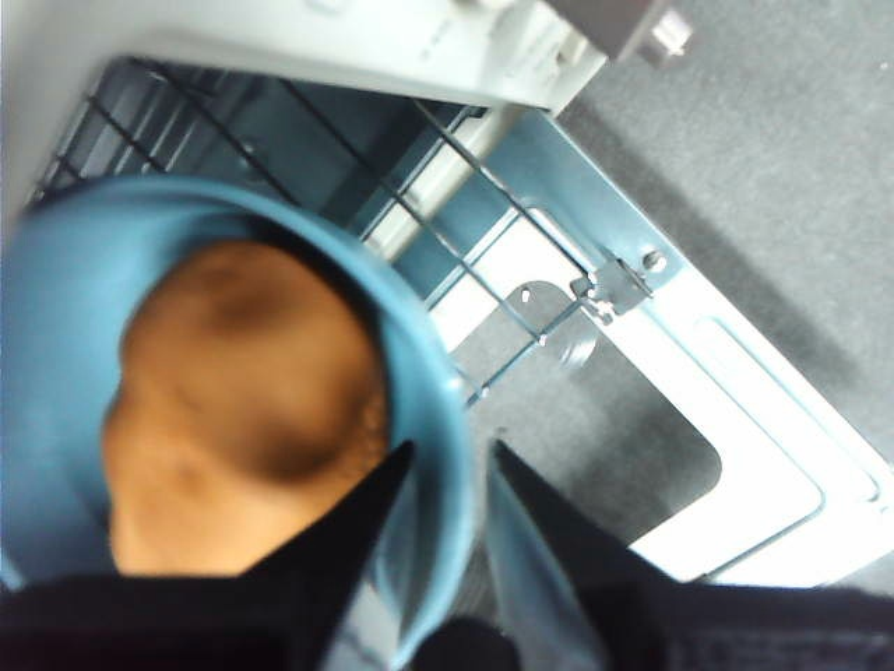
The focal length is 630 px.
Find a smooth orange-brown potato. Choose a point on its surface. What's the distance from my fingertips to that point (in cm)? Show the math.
Where the fingertips would meet: at (457, 454), depth ≈ 13.4 cm
Smooth orange-brown potato: at (246, 420), depth ≈ 12.7 cm
Forward = object depth - fingertip depth = 12.7 - 13.4 = -0.7 cm
Right of the fingertips ≈ -4.3 cm
Down from the fingertips ≈ -0.8 cm
Distance = √(forward² + right² + down²) = √((-0.7)² + (-4.3)² + (-0.8)²) = 4.4 cm
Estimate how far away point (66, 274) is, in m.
0.133
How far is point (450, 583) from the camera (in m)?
0.128
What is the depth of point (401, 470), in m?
0.113
